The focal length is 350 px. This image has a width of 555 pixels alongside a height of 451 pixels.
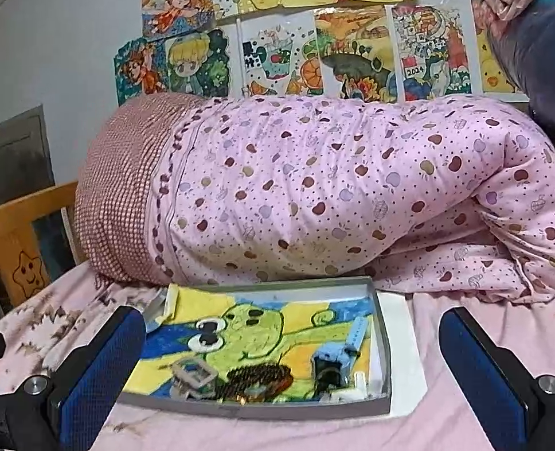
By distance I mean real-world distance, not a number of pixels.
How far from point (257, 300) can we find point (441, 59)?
1.045 m

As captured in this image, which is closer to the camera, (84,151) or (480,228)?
(480,228)

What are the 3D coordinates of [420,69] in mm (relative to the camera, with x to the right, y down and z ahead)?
(496, -541, 1068)

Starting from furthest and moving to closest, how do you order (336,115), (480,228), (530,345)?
(336,115) > (480,228) > (530,345)

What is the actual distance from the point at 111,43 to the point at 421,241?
1380mm

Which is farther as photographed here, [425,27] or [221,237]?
[425,27]

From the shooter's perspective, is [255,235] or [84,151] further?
[84,151]

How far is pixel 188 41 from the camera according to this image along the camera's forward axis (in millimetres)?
1158

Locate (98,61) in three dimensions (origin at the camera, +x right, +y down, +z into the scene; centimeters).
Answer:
(-76.6, -68.1, 123.3)

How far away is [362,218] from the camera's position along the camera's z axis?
0.464 meters

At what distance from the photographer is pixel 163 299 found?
56.3 cm

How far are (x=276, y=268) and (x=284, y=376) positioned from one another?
20.8 centimetres

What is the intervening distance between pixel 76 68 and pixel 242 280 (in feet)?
4.345

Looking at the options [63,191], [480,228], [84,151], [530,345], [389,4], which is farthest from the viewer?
[84,151]

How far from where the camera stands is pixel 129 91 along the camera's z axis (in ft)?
4.107

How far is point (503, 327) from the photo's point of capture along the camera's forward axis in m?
0.368

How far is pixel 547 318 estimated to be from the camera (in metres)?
0.344

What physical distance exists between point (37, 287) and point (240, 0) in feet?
3.670

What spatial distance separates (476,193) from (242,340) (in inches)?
15.43

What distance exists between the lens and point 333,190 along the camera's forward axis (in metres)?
0.477

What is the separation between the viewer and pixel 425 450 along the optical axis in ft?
0.817

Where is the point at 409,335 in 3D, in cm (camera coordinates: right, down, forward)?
(17.2, 14.7, 42.7)

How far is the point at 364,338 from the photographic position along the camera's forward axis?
439mm
